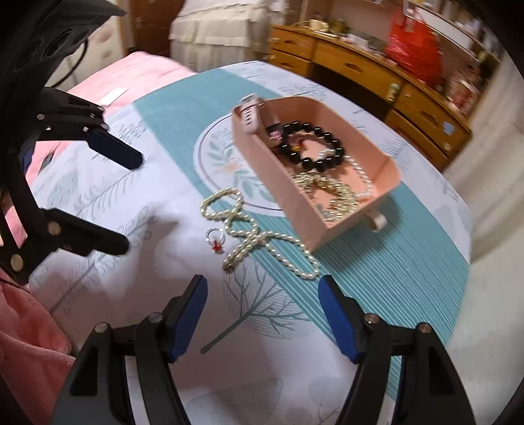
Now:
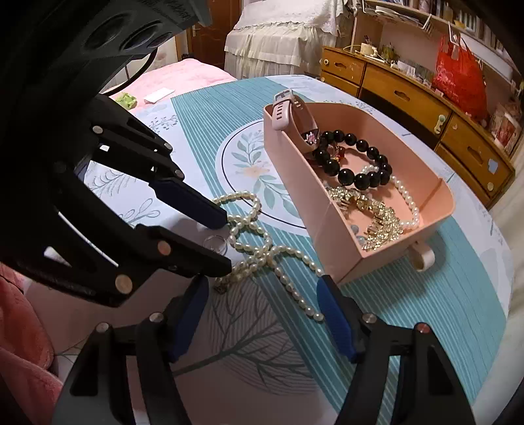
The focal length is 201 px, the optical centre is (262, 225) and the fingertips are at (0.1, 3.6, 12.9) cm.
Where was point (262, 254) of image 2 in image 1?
[253, 236]
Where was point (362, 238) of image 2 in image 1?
[326, 213]
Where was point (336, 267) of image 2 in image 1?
[309, 237]
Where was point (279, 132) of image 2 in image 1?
[250, 135]
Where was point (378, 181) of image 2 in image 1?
[335, 163]
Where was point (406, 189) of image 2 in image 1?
[359, 165]
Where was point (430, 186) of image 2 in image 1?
[379, 162]
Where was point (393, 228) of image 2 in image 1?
[350, 201]
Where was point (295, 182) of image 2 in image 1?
[267, 174]
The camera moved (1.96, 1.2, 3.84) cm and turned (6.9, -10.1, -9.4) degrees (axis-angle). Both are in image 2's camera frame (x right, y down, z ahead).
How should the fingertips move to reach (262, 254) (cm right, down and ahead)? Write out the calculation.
Same point in image 1: (253, 236)
Lens distortion: small
With the camera's turn undone = (253, 236) rotated by (-6.9, 10.1, 9.4) degrees = (285, 262)
Parallax in x = 285 - 262 = 23 px
Pixels from centre = 285 - 262 = 23 px
Depth = (focal length × move right - pixels from centre × move ahead) / parallax = (201 × 1.96 - 23 × 3.84) / 23 = (393.96 - 88.32) / 23 = 305.64 / 23 = 13.3 cm
Right of the camera = (x - centre x) × depth / focal length = (262 - 262) × 13.3 / 201 = 0.0 cm
Down from the camera = (y - centre y) × depth / focal length = (254 - 225) × 13.3 / 201 = 1.9 cm
Offset = (right, down, depth) - fingertips = (0.0, 1.9, 13.3) - (0.1, 3.6, 12.9) = (-0.1, -1.7, 0.4) cm
Between the fingers? maybe
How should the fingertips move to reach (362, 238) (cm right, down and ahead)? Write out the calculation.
Same point in image 1: (326, 213)
Lens distortion: too large to triangulate
Estimated depth ≈ 12.6 cm
Right of the camera ≈ 6.8 cm
Down from the camera ≈ 0.9 cm
Offset = (right, down, depth) - fingertips = (6.8, 0.9, 12.6) - (0.1, 3.6, 12.9) = (6.7, -2.7, -0.3) cm
Between the fingers? no
